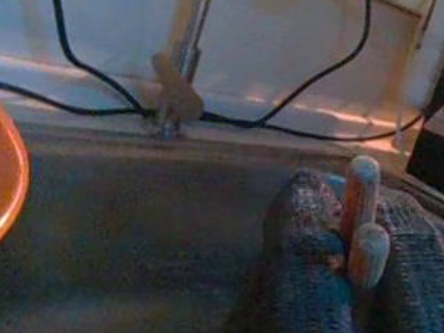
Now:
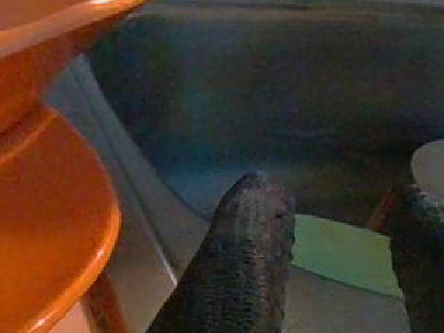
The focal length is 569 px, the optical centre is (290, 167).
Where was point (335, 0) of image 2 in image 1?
[195, 140]
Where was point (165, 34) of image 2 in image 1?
hidden
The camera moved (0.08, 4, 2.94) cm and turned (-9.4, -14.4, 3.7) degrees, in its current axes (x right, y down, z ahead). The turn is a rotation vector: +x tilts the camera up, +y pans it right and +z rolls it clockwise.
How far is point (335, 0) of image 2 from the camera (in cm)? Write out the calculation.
Same point in image 1: (195, 140)
Lens distortion: small
Corrected for the turn = (195, 140) rotated by (9.4, 14.4, -3.7) degrees = (334, 47)
Parallax in y = 47 − 0 = 47 px
Pixels from centre = 47 − 167 = -120 px
Depth = (focal length × move down − pixels from centre × move ahead) / parallax = (569 × 4 − (-120) × 2.94) / 47 = (2276 − (-352.8)) / 47 = 2628.8 / 47 = 55.9 cm
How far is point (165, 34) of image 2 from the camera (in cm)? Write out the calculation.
Same point in image 1: hidden, so can't triangulate
Depth ≈ 44.5 cm
